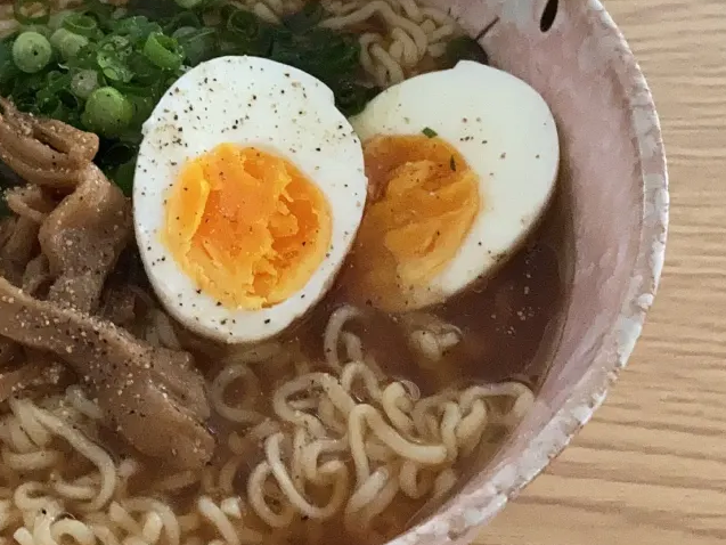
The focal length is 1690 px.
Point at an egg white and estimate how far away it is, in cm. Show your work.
Position in the image: (244, 123)
Endpoints: (212, 338), (269, 62)
Size in pixels = √((269 - 212)² + (338 - 62)²) = 282 px
True size ≈ 5.5 cm
Depth = focal length × true size / size in pixels = 1690 × 5.5 / 282 = 33.0 cm
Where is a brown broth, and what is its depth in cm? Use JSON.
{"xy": [478, 311], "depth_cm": 32.3}
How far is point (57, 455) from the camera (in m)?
0.311
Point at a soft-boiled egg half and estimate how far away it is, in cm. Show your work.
Position in the image: (246, 197)
Endpoints: (228, 341), (262, 58)
Size in pixels = √((262 - 228)² + (341 - 58)²) = 285 px
True size ≈ 5.5 cm
Depth = focal length × true size / size in pixels = 1690 × 5.5 / 285 = 32.6 cm
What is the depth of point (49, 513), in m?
0.303
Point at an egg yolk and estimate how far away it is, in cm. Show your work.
Position in the image: (410, 218)
Endpoints: (378, 307), (438, 138)
Size in pixels = √((438 - 378)² + (307 - 138)²) = 179 px
True size ≈ 3.5 cm
Depth = focal length × true size / size in pixels = 1690 × 3.5 / 179 = 33.0 cm
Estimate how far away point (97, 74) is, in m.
0.339
